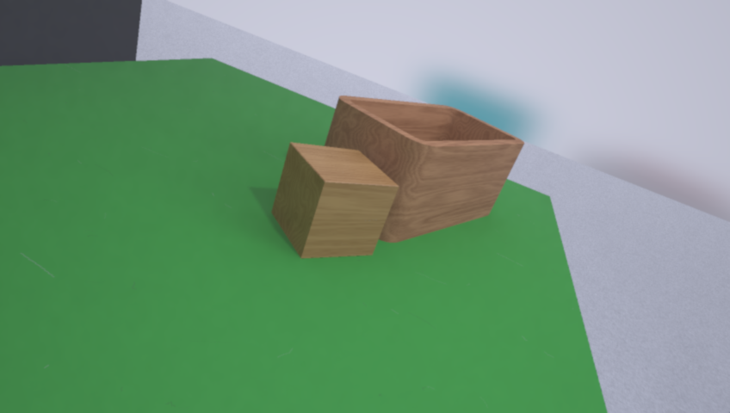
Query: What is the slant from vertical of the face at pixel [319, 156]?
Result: 90 degrees
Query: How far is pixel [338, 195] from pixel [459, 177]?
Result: 0.130 m
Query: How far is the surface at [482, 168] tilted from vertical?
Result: 0 degrees
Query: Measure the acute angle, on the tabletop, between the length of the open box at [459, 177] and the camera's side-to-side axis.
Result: 47 degrees
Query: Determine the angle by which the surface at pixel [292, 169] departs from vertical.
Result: 0 degrees
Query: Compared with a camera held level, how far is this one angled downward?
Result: 24 degrees
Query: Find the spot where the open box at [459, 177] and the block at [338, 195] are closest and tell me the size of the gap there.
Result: 0.005 m
